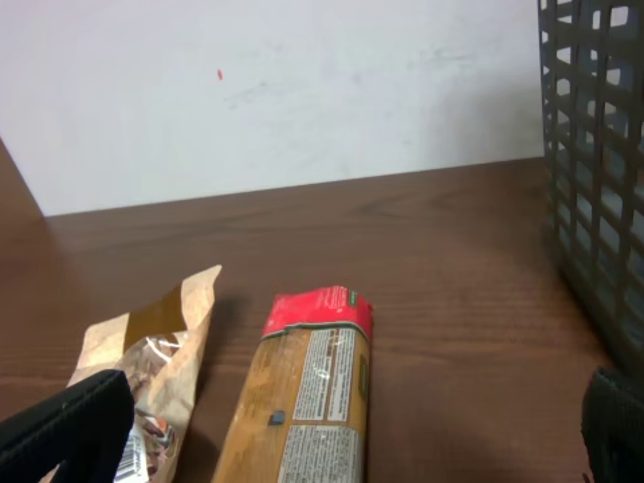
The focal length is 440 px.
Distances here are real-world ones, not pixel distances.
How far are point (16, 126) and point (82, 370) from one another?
0.460 metres

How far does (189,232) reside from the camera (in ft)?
1.893

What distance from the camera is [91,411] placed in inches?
3.12

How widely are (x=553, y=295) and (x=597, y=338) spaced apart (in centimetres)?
5.4

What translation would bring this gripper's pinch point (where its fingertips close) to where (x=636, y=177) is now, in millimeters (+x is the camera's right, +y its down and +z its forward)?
(155, -66, 115)

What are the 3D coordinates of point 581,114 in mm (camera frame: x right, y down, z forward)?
(160, -78, 261)

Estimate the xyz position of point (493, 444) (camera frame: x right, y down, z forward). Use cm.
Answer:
(10.3, 12.2, 25.5)

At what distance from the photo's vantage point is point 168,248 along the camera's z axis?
55.0 centimetres

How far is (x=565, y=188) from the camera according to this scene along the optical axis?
12.61 inches

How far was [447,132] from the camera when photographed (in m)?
0.585

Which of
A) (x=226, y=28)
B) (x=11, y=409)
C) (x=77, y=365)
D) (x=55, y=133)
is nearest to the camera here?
(x=11, y=409)

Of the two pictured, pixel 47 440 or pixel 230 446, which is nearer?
pixel 47 440

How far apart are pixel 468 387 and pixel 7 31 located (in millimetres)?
692

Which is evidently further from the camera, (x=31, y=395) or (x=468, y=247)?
(x=468, y=247)

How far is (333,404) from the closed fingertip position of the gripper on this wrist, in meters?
0.179

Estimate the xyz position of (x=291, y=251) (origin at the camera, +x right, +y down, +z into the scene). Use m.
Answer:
(-0.033, 0.011, 0.490)

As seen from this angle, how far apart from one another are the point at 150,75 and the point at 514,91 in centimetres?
47.8

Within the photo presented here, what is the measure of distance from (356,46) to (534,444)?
1.550 feet

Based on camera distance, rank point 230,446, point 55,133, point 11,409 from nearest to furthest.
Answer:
1. point 230,446
2. point 11,409
3. point 55,133

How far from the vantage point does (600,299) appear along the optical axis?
0.289m

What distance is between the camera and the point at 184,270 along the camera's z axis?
497 millimetres

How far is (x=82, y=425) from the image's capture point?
0.251ft

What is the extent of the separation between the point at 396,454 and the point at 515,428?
0.075 metres

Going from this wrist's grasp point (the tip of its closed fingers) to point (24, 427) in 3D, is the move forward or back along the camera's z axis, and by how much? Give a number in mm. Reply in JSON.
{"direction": "back", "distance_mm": 26}

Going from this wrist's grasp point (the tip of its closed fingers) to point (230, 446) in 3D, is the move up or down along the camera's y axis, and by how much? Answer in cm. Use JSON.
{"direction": "down", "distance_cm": 9.0}

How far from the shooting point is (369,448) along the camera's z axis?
0.883 feet

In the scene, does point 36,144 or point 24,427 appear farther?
point 36,144
